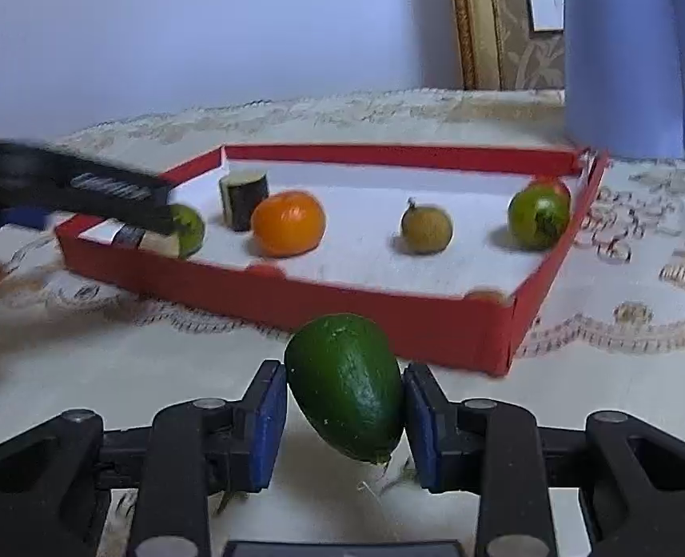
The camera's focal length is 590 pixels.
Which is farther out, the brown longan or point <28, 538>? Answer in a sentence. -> Of the brown longan and point <28, 538>, the one with the larger depth is the brown longan.
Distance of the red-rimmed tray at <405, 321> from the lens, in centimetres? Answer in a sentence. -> The z-distance from the camera to the red-rimmed tray at <405, 321> is 23.5 cm.
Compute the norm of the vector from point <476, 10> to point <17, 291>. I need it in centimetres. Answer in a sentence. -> The vector from point <476, 10> to point <17, 291> has a length of 81.9 cm.
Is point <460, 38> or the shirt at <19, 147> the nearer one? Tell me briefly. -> I don't see any shirt in this image.
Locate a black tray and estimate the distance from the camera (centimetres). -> I can't answer that: there isn't a black tray in the photo.
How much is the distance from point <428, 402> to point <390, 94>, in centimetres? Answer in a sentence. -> The segment joining point <428, 402> and point <390, 94> has a length of 70.8 cm.
